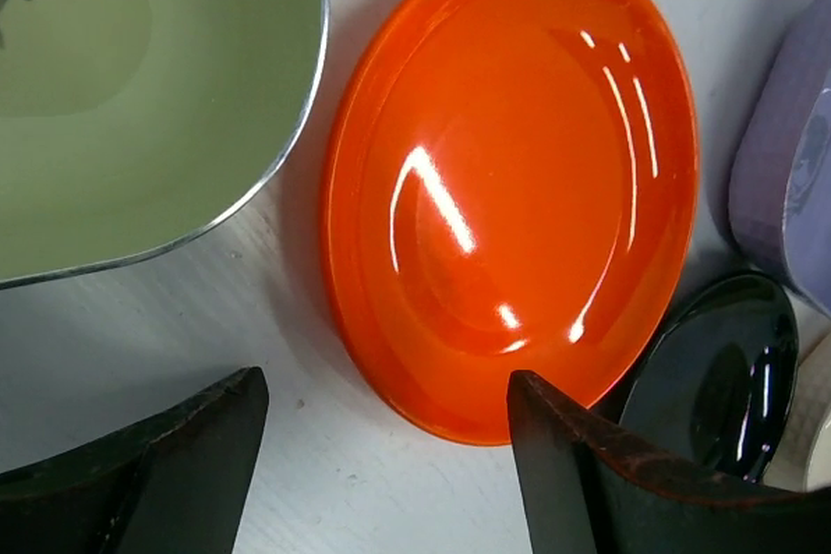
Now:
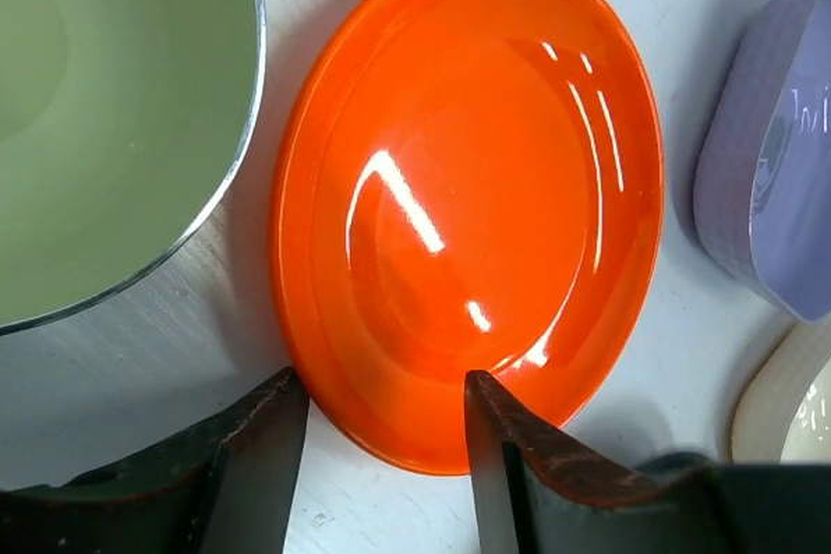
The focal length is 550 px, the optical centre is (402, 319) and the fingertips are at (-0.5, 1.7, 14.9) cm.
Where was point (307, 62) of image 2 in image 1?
[360, 48]
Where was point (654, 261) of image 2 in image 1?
[685, 251]
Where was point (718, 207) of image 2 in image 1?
[753, 204]
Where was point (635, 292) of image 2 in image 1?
[665, 279]
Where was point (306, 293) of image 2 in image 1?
[351, 265]
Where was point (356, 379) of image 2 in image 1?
[395, 349]
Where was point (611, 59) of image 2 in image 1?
[648, 48]
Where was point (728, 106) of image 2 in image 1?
[767, 104]
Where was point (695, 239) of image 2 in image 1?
[728, 236]
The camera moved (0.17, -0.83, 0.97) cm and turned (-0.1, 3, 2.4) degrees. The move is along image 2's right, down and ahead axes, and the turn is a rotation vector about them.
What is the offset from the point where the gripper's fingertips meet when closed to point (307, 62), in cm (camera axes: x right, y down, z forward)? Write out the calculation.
Same point in image 1: (360, 48)
Lens distortion: small
Corrected for the turn = (360, 48) rotated by (0.1, -3, -2.4) degrees = (319, 48)
Parallax in y = 48 − 62 = -14 px
Pixels from centre = 48 − 319 = -271 px
Depth = (focal length × move down − pixels from centre × move ahead) ÷ parallax = (550 × (-0.83) − (-271) × 0.97) ÷ (-14) = (-456.5 − (-262.87)) ÷ (-14) = -193.63 ÷ (-14) = 13.8 cm
Right of the camera = (x − centre x) × depth ÷ focal length = (307 − 402) × 13.8 ÷ 550 = -2.4 cm
Down from the camera = (y − centre y) × depth ÷ focal length = (62 − 319) × 13.8 ÷ 550 = -6.4 cm
Offset = (right, down, depth) − fingertips = (-2.4, -6.4, 13.8) − (-0.5, 1.7, 14.9) = (-1.9, -8.1, -1.1) cm
Would closing now pinch that exact spot? no
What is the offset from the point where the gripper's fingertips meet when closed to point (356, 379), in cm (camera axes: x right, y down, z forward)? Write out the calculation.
Same point in image 1: (395, 349)
Lens distortion: small
Corrected for the turn = (395, 349) rotated by (0.1, -3, -2.4) degrees = (367, 349)
Parallax in y = 349 − 379 = -30 px
Pixels from centre = 349 − 319 = 30 px
Depth = (focal length × move down − pixels from centre × move ahead) ÷ parallax = (550 × (-0.83) − 30 × 0.97) ÷ (-30) = (-456.5 − 29.1) ÷ (-30) = -485.6 ÷ (-30) = 16.2 cm
Right of the camera = (x − centre x) × depth ÷ focal length = (356 − 402) × 16.2 ÷ 550 = -1.4 cm
Down from the camera = (y − centre y) × depth ÷ focal length = (379 − 319) × 16.2 ÷ 550 = 1.8 cm
Offset = (right, down, depth) − fingertips = (-1.4, 1.8, 16.2) − (-0.5, 1.7, 14.9) = (-0.9, 0.1, 1.3) cm
Would closing now pinch that exact spot? maybe
